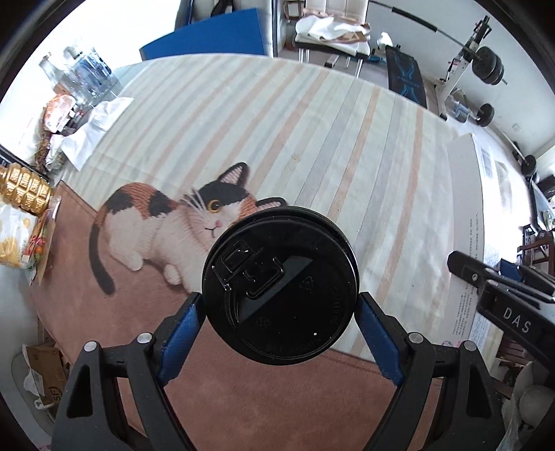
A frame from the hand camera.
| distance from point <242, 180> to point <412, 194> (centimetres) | 22.8 |
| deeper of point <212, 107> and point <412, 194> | point <212, 107> |
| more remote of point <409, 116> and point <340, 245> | point <409, 116> |
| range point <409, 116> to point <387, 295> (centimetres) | 30.6 |
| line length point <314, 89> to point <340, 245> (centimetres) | 31.4 |
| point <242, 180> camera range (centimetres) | 25.7 |
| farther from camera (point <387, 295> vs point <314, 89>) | point <314, 89> |
